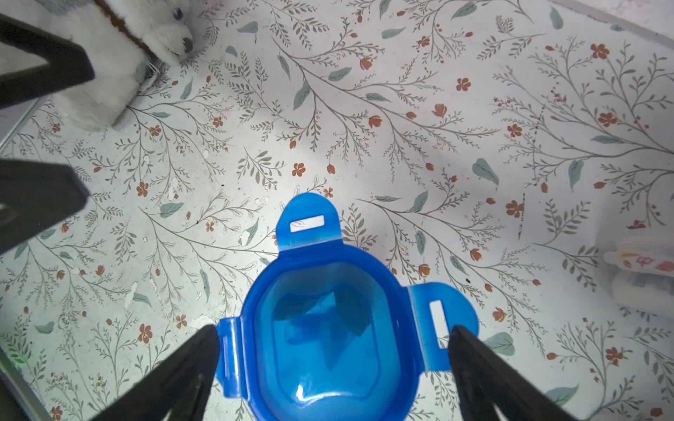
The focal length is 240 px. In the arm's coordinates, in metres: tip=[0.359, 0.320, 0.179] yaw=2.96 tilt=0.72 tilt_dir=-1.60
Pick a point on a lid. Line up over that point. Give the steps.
Lid: pixel (331, 345)
Where the gripper would land: (343, 324)
Error right in the picture ≈ -0.006 m
Error up in the picture ≈ -0.009 m
Picture right, in the arm's axes = (cos(yaw), sin(yaw)) = (cos(2.96), sin(2.96)) = (-0.984, 0.181)
Picture up, in the arm's axes = (-sin(yaw), cos(yaw)) = (-0.181, -0.984)
Move = error right × picture right + error up × picture up = -0.006 × (-0.984, 0.181) + (-0.009) × (-0.181, -0.984) = (0.008, 0.008) m
Target = tip + move = (0.359, 0.320) + (0.008, 0.008) = (0.367, 0.328) m
Distance to move = √(0.008² + 0.008²) = 0.011 m
Lined up before the move (within 0.02 m)? 0.011 < 0.02, so yes
